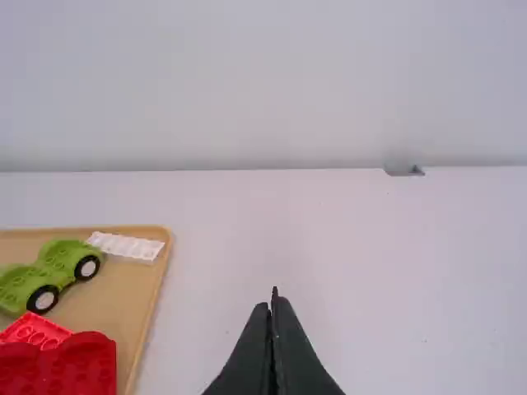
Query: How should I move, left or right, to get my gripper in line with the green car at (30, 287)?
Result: left
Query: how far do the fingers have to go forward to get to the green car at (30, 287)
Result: 0.16m
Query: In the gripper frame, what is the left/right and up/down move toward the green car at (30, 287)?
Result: left by 0.23m, down by 0.13m
